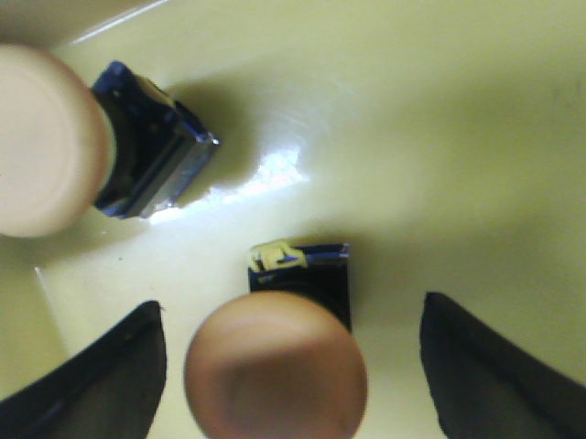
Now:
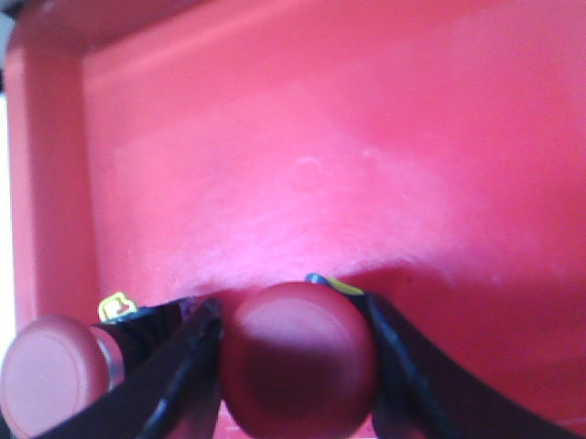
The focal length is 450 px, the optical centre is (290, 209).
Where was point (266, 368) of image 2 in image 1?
on the gripper
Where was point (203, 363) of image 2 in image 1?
on the gripper
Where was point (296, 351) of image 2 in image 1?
moved
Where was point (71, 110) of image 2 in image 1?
out of view
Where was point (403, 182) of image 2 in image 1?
out of view
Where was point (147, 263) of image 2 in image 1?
out of view
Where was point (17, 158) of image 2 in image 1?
out of view
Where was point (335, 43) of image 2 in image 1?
out of view
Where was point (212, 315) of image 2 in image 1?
on the gripper
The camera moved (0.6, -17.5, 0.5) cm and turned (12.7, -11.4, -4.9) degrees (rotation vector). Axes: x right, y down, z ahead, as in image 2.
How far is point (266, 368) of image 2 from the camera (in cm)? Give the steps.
Same point in image 1: it moves with the camera, so can't triangulate
Estimated depth ≈ 9.0 cm
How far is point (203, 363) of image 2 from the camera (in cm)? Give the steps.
Same point in image 1: it moves with the camera, so can't triangulate
Estimated depth ≈ 8.7 cm
